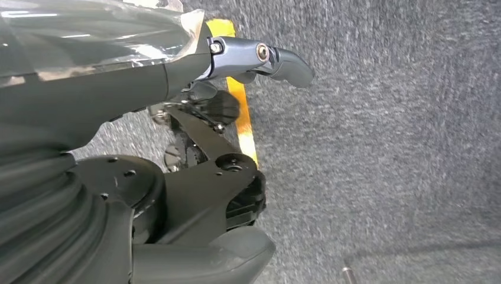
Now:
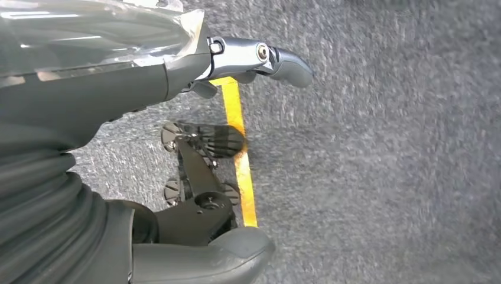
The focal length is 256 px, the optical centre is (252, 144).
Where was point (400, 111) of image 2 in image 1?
[407, 57]
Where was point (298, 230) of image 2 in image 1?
[304, 193]
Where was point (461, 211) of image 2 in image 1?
[471, 165]
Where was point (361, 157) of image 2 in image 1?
[367, 110]
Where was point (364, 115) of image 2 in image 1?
[369, 63]
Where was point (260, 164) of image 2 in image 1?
[262, 123]
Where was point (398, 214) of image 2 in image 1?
[407, 171]
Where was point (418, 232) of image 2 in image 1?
[428, 190]
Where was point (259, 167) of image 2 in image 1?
[261, 126]
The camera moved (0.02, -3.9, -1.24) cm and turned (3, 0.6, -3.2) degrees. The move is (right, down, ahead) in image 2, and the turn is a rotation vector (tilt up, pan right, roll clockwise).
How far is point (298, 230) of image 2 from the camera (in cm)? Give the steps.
In image 1: (304, 193)
Lens distortion: small
Corrected for the turn = (304, 193) rotated by (-3, -0.6, 3.2) degrees = (299, 210)
Shift in y = 210 - 230 = -20 px
Pixels from centre = 210 - 144 = 66 px
Depth = (focal length × move down - pixels from centre × move ahead) / shift = (256 × (-3.9) - 66 × (-1.24)) / (-20) = (-998.4 - (-81.84)) / (-20) = -916.56 / (-20) = 45.8 cm
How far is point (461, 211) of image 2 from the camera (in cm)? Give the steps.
In image 1: (471, 165)
Lens distortion: small
Corrected for the turn = (471, 165) rotated by (-3, -0.6, 3.2) degrees = (466, 190)
Shift in y = 190 - 211 = -21 px
Pixels from centre = 190 - 144 = 46 px
Depth = (focal length × move down - pixels from centre × move ahead) / shift = (256 × (-3.9) - 46 × (-1.24)) / (-21) = (-998.4 - (-57.04)) / (-21) = -941.36 / (-21) = 44.8 cm
